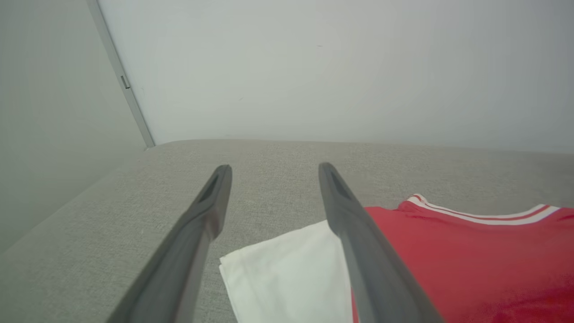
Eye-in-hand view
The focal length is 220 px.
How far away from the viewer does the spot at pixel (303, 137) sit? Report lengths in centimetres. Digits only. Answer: 61.8
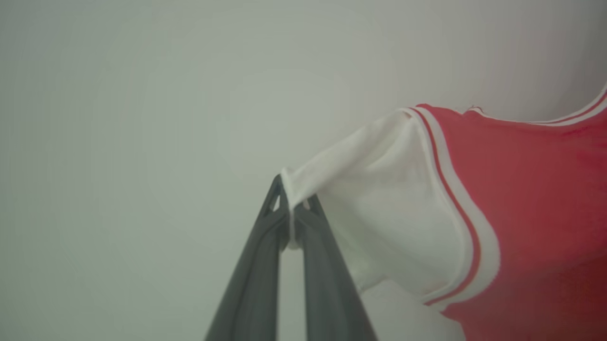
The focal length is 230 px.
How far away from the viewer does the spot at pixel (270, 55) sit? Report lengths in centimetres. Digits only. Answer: 27.3
